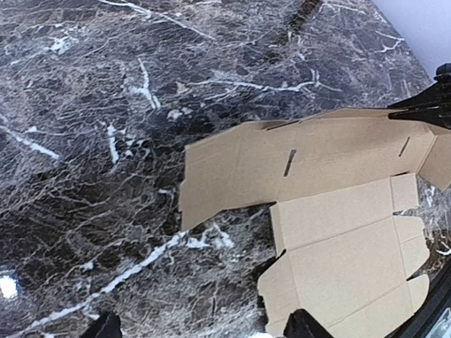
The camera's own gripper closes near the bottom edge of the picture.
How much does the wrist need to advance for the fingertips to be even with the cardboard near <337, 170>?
201 mm.
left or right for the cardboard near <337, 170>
Right.
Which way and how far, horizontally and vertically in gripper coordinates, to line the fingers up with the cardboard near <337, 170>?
Right: 135 mm, then down: 33 mm.
